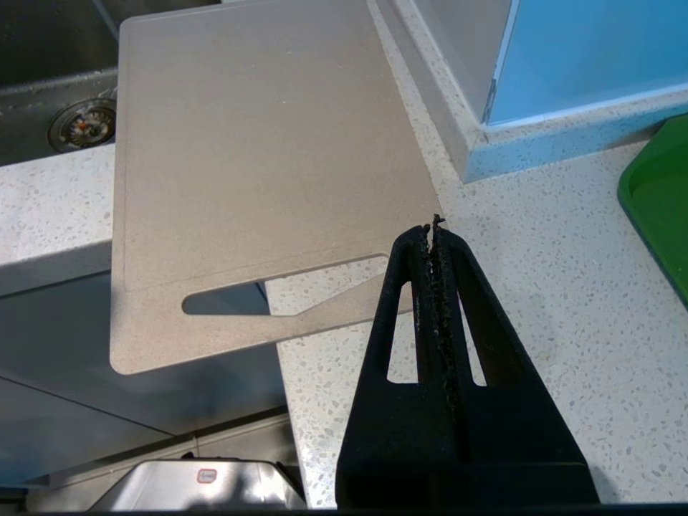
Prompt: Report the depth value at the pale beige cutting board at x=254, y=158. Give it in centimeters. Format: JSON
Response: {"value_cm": 39}

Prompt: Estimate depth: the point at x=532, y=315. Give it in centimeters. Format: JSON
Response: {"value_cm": 31}

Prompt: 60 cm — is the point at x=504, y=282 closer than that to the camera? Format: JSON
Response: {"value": true}

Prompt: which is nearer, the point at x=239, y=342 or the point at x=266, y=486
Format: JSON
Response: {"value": "point at x=239, y=342"}

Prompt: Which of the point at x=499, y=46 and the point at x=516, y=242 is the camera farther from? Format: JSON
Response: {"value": "point at x=516, y=242"}

